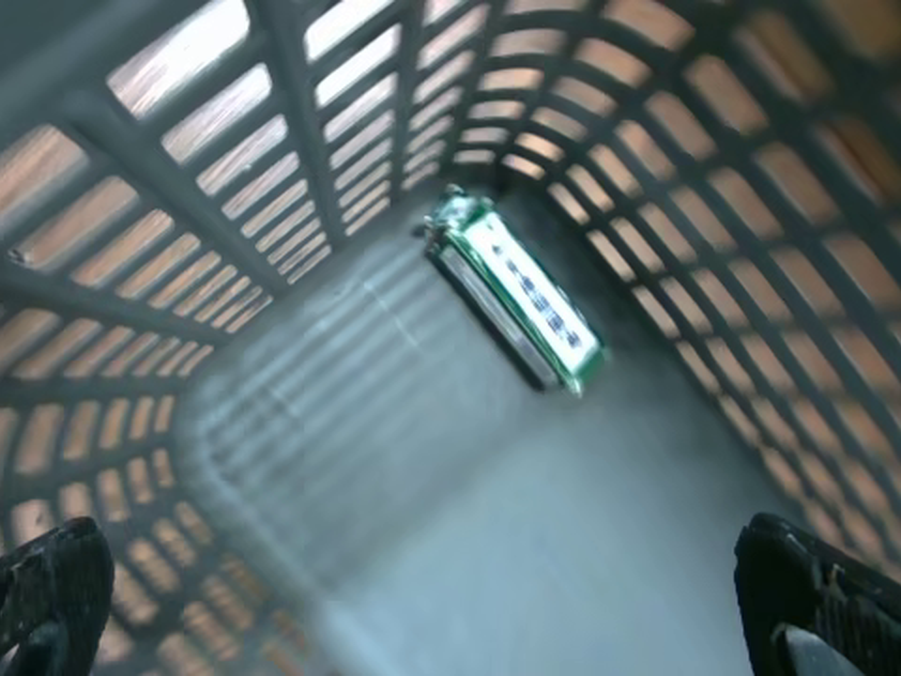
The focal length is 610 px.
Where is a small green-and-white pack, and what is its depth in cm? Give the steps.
Location: (517, 297)
Edge pixels: (439, 203), (583, 379)
Size in pixels = √((583 − 439)² + (379 − 203)²) = 227 px
Actual size ≈ 11.0 cm
Depth = focal length × actual size ÷ size in pixels = 610 × 11.0 ÷ 227 = 29.6 cm
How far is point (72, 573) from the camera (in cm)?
8.4
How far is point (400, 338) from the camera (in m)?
0.307
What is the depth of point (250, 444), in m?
0.299
